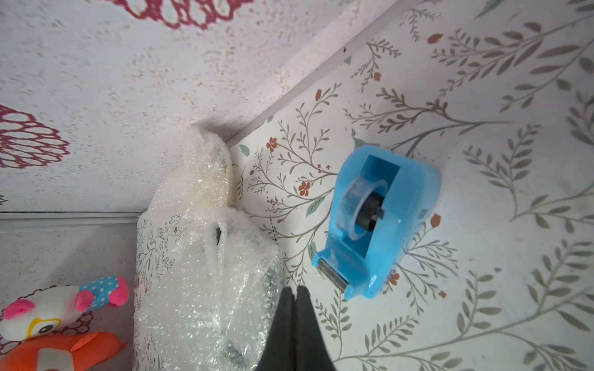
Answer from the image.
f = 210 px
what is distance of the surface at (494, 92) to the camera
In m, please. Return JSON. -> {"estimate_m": 0.130}
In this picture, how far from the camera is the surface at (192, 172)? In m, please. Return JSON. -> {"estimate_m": 0.293}
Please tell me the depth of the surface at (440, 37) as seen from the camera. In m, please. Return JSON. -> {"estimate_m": 0.152}
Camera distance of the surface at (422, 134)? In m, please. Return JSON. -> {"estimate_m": 0.154}
